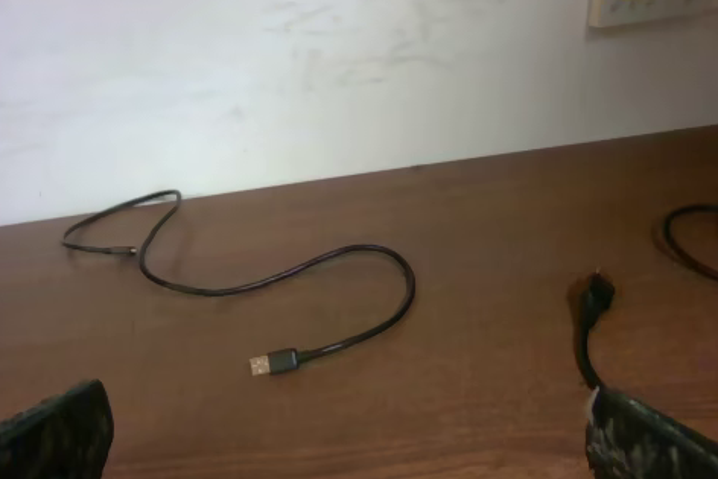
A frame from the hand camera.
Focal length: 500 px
Estimate the distance from the camera to the connector at pixel (x=282, y=361). Tell me briefly.

About 34.3 cm.

how much to nudge the hand left or right for the connector at pixel (x=282, y=361)
Tell me briefly.

Close to 5.1 cm left.

